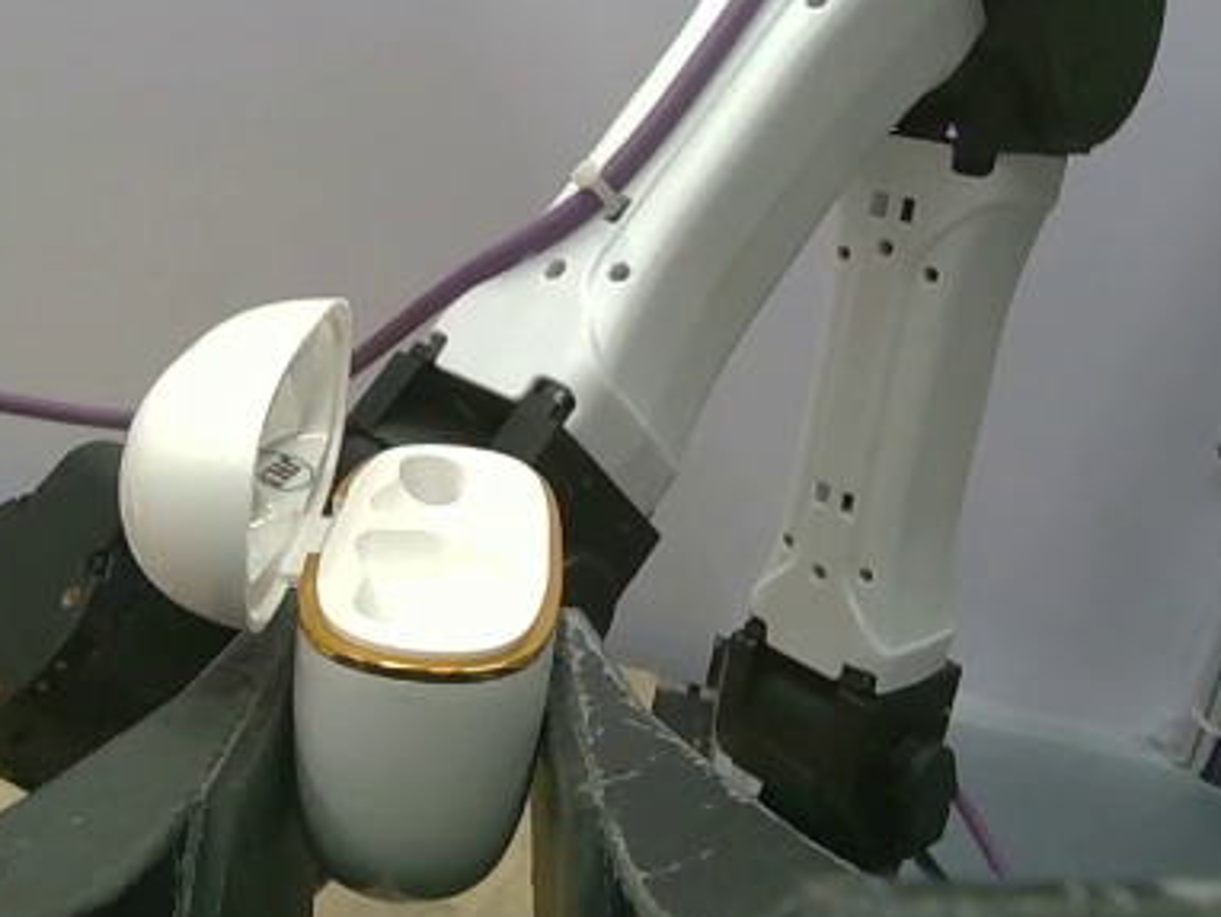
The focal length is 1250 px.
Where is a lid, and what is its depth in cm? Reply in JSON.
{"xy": [231, 455], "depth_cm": 10.9}
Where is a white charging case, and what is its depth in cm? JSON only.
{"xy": [429, 576], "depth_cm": 11.2}
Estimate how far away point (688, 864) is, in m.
0.076
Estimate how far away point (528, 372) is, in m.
0.304
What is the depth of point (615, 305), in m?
0.307
